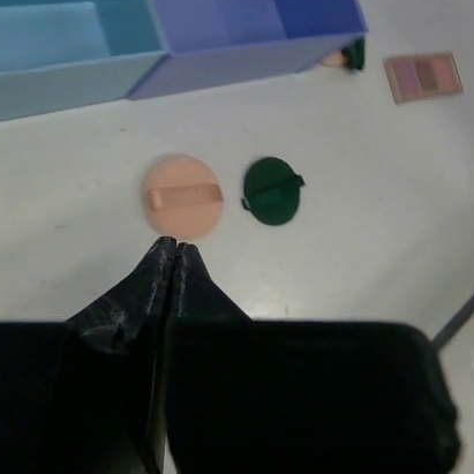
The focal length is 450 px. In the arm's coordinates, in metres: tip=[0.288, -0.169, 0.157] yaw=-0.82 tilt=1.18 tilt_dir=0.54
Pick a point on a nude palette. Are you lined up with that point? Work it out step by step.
Nude palette: at (418, 76)
Spot straight below the gripper: (74, 280)
Gap right in the image ~ 0.326 m
Gap up in the image ~ 0.218 m
Image right, in the arm's axes = (cos(yaw), sin(yaw)) = (cos(-0.82), sin(-0.82)) = (0.682, -0.731)
Image up, in the arm's axes = (-sin(yaw), cos(yaw)) = (0.731, 0.682)
Move = gap right * image right + gap up * image up = 0.326 * (0.682, -0.731) + 0.218 * (0.731, 0.682) = (0.382, -0.090) m
New position = tip + move = (0.288, -0.169) + (0.382, -0.090) = (0.670, -0.259) m
Length of the move = sqrt(0.382**2 + (-0.090)**2) = 0.392 m
Lined up (within 0.02 m)? 0.392 >= 0.02, so no
